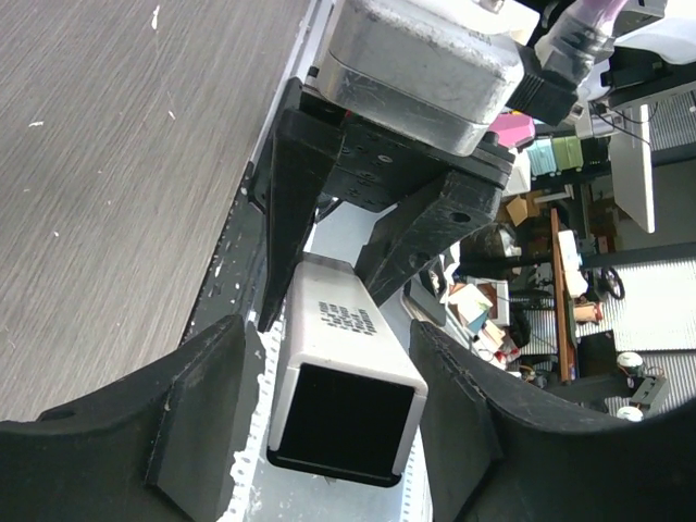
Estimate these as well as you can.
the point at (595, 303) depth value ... 2.9 m
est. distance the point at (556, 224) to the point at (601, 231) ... 1.4 m
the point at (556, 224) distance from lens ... 2.9 m
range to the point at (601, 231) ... 3.9 m
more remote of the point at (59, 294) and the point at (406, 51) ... the point at (59, 294)
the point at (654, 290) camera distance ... 3.3 m
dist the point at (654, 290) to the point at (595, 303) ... 0.7 m
